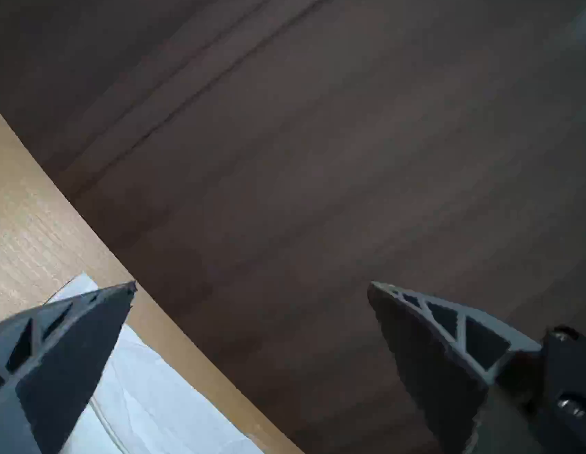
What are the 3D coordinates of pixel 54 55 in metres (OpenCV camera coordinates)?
(-0.583, -0.417, 0.685)

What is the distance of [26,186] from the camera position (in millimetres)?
263

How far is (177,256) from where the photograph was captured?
2.957 feet

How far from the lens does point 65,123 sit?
0.75 meters

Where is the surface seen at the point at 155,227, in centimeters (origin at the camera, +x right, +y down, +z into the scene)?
(-36.7, 0.7, 86.8)

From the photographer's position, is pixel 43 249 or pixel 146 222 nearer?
pixel 43 249

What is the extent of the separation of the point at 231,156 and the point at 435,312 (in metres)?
0.77

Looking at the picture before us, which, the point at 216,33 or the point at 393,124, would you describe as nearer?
the point at 216,33

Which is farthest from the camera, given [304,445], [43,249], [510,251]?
[304,445]

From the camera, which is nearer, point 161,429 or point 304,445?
point 161,429

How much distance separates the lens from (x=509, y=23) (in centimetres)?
75.0

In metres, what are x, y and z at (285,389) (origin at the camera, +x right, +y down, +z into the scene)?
(-0.020, 0.528, 1.085)

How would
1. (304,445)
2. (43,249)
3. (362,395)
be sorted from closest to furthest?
(43,249), (362,395), (304,445)

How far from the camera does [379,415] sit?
3.758 feet

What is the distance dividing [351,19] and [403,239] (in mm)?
567

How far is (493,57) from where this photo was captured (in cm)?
77.6

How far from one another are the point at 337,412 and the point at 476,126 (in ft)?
3.21

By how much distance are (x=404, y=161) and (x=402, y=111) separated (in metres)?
0.12

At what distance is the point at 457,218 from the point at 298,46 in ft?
1.99

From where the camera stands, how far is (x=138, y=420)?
0.800 feet

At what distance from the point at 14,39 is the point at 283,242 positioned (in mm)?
880

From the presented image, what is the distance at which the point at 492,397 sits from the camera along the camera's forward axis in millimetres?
63

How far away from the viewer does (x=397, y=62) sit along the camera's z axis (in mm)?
765
